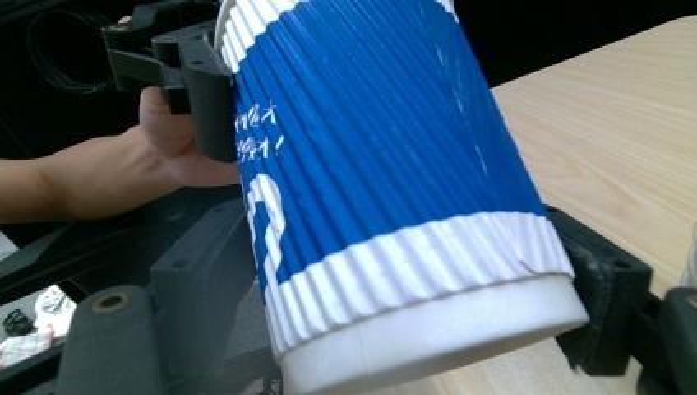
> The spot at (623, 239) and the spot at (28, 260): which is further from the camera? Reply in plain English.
From the camera's viewpoint, the farther of the spot at (623, 239) and the spot at (28, 260) is the spot at (28, 260).
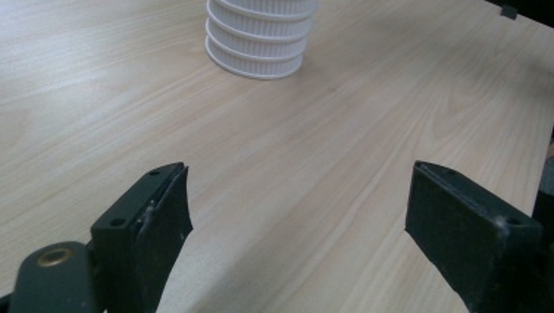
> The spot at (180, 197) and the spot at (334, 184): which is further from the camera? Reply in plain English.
From the camera's viewpoint, the farther of the spot at (180, 197) and the spot at (334, 184) is the spot at (334, 184).
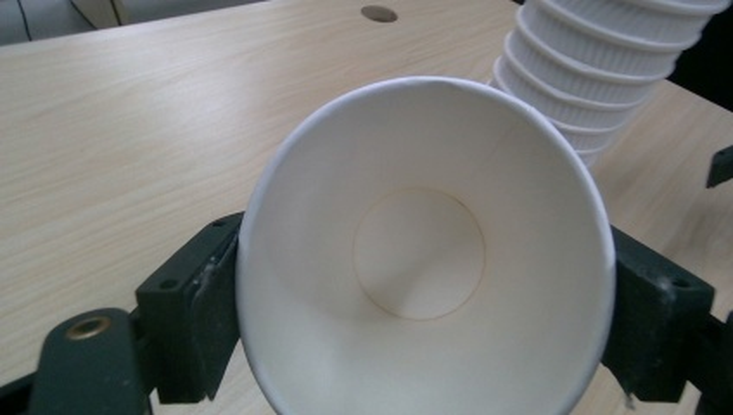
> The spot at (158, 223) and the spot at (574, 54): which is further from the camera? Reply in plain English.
From the camera's viewpoint, the farther of the spot at (158, 223) and the spot at (574, 54) is the spot at (158, 223).
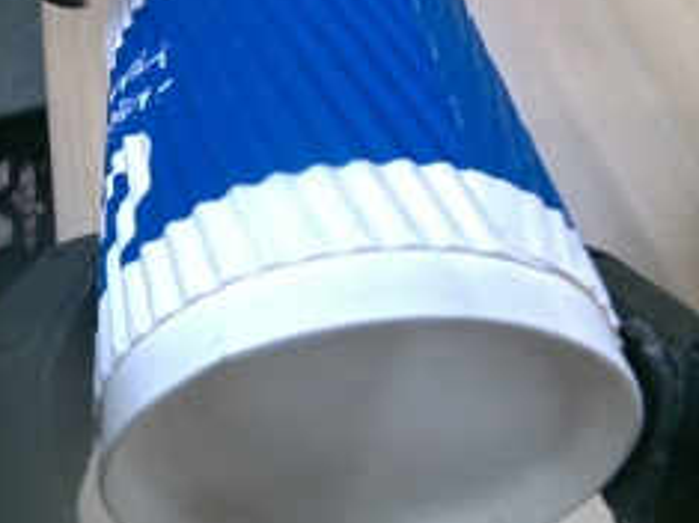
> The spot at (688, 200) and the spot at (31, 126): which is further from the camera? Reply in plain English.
From the camera's viewpoint, the farther of the spot at (688, 200) and the spot at (31, 126) is the spot at (31, 126).
